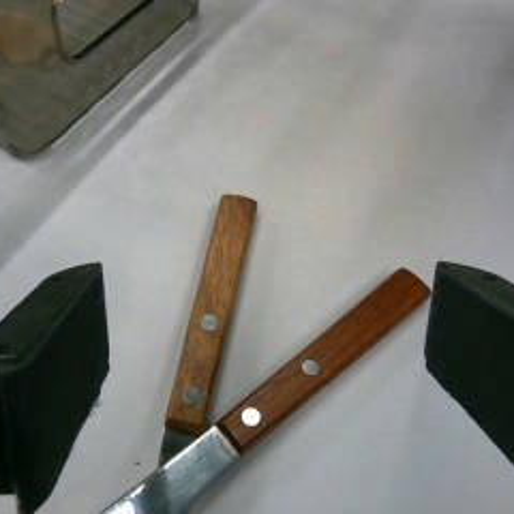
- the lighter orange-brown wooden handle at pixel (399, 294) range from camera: 7.0 in
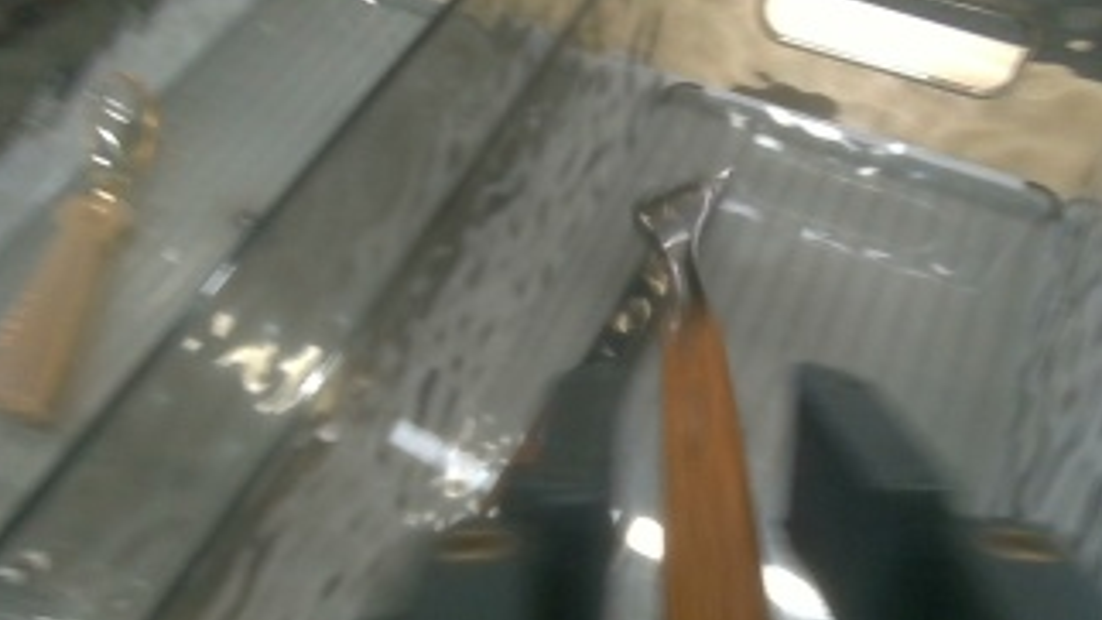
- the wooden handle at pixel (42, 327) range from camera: 9.0 in
